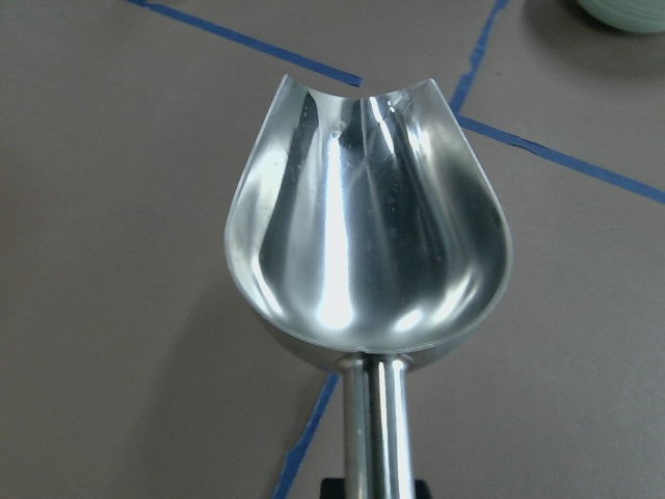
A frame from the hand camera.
**The spot at pixel column 600, row 313 — depth?
(1) 11.8 inches (2) 5.8 inches**
(1)

**How far is the spot at pixel column 214, row 406 from the spot at pixel column 499, row 411?
(1) 6.3 inches (2) 13.4 inches**
(1)

**Which is nearer to us in this shot, the spot at pixel column 207, row 221 or the spot at pixel column 214, row 406?
(1) the spot at pixel column 207, row 221 (2) the spot at pixel column 214, row 406**
(2)

**I want to know how far the spot at pixel column 613, row 396 is from the camera.
(1) 21.6 inches (2) 11.0 inches**
(2)

